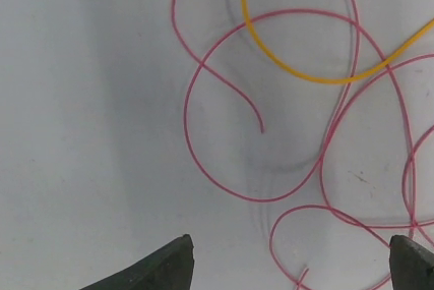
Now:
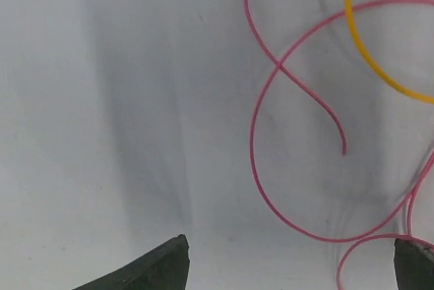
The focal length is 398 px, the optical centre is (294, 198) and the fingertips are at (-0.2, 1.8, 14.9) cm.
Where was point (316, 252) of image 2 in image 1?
[250, 217]
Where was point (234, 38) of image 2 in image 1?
[166, 48]
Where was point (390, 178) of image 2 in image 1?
[301, 149]
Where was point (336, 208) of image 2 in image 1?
[262, 177]
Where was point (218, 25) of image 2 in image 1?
[152, 38]
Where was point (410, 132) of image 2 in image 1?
[311, 110]
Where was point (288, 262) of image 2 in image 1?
[228, 230]
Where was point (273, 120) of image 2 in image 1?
[202, 108]
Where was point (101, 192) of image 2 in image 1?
[63, 184]
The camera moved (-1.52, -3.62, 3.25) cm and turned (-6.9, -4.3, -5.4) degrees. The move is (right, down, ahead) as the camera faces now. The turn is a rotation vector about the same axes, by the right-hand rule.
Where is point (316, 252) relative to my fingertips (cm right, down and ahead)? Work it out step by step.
In image 1: (250, 217)
Lens distortion: small
Without the rotation = (250, 217) rotated by (6.9, 4.3, 5.4) degrees = (281, 166)
Disparity in y = 166 - 252 = -86 px
Pixels from centre = 166 - 198 = -32 px
Depth = (focal length * move down - pixels from centre * move ahead) / disparity = (398 * (-3.62) - (-32) * 3.25) / (-86) = (-1440.76 - (-104)) / (-86) = -1336.76 / (-86) = 15.5 cm
Right of the camera = (x - centre x) * depth / focal length = (316 - 294) * 15.5 / 398 = 0.9 cm
Down from the camera = (y - centre y) * depth / focal length = (252 - 198) * 15.5 / 398 = 2.1 cm
Offset = (right, down, depth) - fingertips = (0.9, 2.1, 15.5) - (-0.2, 1.8, 14.9) = (1.1, 0.3, 0.6) cm
Between the fingers? yes
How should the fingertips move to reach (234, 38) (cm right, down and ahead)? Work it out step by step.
In image 1: (166, 48)
Lens distortion: small
Without the rotation = (166, 48) rotated by (6.9, 4.3, 5.4) degrees = (209, -16)
Disparity in y = -16 - 38 = -54 px
Pixels from centre = -16 - 198 = -214 px
Depth = (focal length * move down - pixels from centre * move ahead) / disparity = (398 * (-3.62) - (-214) * 3.25) / (-54) = (-1440.76 - (-695.5)) / (-54) = -745.26 / (-54) = 13.8 cm
Right of the camera = (x - centre x) * depth / focal length = (234 - 294) * 13.8 / 398 = -2.1 cm
Down from the camera = (y - centre y) * depth / focal length = (38 - 198) * 13.8 / 398 = -5.5 cm
Offset = (right, down, depth) - fingertips = (-2.1, -5.5, 13.8) - (-0.2, 1.8, 14.9) = (-1.9, -7.3, -1.1) cm
Between the fingers? no
